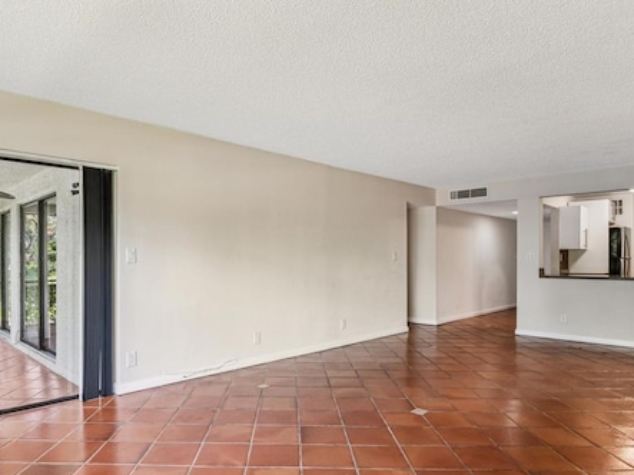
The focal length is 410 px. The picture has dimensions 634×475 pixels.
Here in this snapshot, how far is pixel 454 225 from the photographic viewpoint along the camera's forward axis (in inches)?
309

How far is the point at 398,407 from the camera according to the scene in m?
3.31

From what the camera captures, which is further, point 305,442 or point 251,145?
point 251,145

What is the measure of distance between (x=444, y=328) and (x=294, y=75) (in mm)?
5434

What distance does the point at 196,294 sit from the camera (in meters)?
3.87

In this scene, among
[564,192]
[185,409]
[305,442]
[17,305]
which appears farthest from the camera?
[564,192]

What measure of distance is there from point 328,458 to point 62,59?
288 cm

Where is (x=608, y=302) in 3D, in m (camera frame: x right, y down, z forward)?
(3.92, 0.90, 6.02)

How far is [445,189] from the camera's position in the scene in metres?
7.22

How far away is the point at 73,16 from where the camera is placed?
6.36ft

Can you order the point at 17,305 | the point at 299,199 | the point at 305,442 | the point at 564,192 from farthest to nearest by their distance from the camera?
the point at 564,192 → the point at 299,199 → the point at 17,305 → the point at 305,442

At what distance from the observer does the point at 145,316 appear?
348 centimetres

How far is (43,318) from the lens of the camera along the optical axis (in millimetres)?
3917

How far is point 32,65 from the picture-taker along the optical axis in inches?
94.6

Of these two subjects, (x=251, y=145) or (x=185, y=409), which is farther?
(x=251, y=145)

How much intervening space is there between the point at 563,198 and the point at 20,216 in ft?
24.7

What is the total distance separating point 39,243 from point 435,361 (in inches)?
173

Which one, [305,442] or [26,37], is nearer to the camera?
[26,37]

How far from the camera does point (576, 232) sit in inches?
284

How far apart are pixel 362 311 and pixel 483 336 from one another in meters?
1.93

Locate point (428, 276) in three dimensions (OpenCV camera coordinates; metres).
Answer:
(1.86, 0.68, 7.23)

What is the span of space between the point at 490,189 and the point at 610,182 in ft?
4.80

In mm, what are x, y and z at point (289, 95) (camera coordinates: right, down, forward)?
(-216, -1046, 3041)
